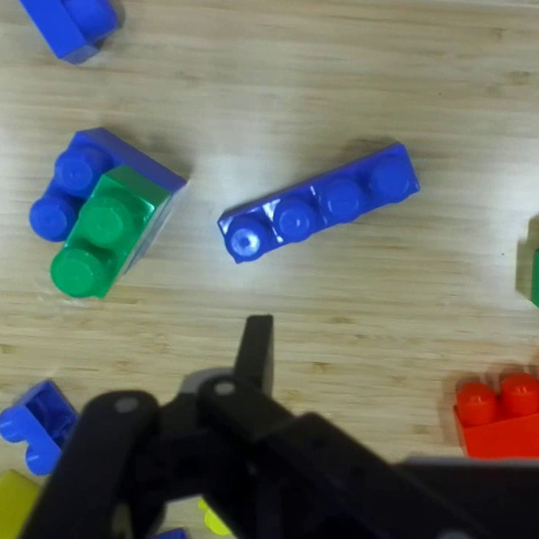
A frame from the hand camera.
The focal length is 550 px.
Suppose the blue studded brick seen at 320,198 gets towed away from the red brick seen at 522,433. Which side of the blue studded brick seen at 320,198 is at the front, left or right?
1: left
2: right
1

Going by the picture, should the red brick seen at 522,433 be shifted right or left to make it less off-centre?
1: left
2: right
1

